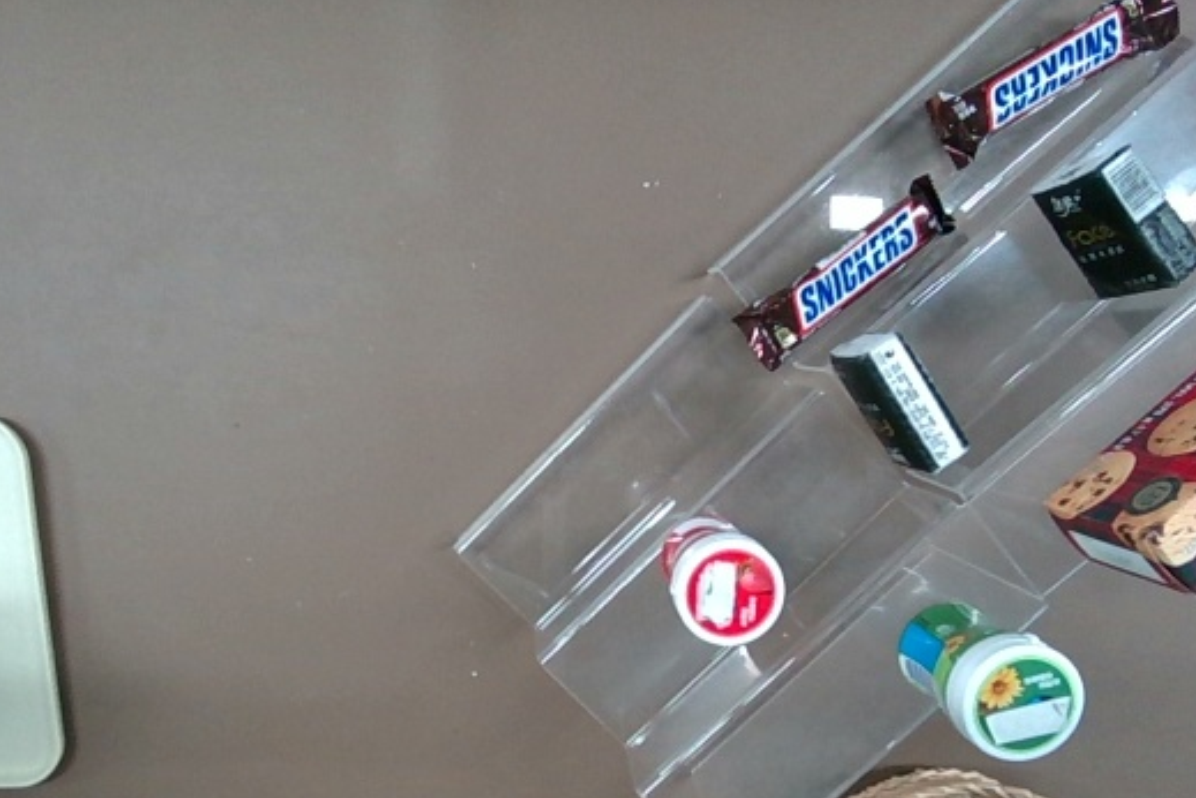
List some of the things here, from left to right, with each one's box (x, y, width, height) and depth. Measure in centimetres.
1. chocolate bar: [735, 175, 219, 196], 50.1 cm
2. white green plastic jar: [899, 602, 186, 159], 37.1 cm

